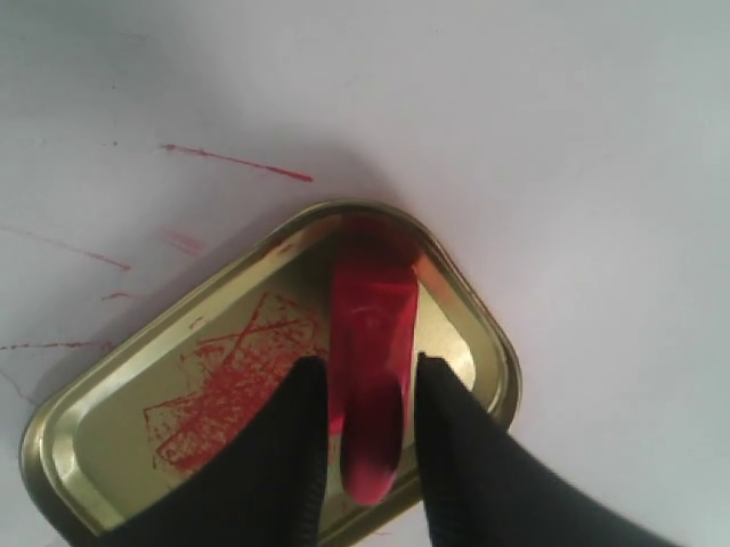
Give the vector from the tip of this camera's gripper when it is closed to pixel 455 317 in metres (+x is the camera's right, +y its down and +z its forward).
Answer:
(0.024, -0.013, 0.033)

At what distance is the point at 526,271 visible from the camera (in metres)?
0.15

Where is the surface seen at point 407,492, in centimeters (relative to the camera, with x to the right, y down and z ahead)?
(1.3, 7.2, 16.6)

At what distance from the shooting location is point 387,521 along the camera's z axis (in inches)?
6.64

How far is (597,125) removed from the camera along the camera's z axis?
14.1 cm

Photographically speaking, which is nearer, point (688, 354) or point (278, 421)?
point (278, 421)

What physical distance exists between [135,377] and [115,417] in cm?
1.4

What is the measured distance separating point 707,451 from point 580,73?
115 millimetres

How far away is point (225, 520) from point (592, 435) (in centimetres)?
13.2

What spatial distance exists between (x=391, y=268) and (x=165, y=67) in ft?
0.24

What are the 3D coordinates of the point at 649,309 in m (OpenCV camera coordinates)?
(0.077, 0.017, 0.153)

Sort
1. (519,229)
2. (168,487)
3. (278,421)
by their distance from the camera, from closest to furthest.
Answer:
(278,421), (519,229), (168,487)

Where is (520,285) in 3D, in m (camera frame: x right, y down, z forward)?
(0.043, 0.010, 0.152)

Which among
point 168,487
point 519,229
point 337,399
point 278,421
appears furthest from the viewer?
point 168,487

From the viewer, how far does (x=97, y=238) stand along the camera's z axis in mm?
151

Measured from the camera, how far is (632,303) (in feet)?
0.50

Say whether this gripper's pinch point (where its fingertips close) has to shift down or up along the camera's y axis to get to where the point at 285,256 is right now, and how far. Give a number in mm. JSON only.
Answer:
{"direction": "up", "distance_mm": 30}

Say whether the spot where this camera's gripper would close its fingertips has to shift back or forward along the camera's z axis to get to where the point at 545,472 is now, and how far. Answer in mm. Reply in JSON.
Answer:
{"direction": "back", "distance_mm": 43}

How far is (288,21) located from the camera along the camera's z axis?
0.445ft

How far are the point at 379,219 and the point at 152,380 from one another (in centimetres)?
7.9

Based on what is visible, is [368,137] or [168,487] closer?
[368,137]

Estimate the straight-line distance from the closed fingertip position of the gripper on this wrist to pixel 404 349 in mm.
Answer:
13

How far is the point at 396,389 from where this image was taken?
11.3 cm

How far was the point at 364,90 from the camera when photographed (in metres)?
0.14

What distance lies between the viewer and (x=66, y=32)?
13.8 cm

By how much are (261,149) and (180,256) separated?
0.04 metres

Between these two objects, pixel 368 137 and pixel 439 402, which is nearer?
pixel 439 402
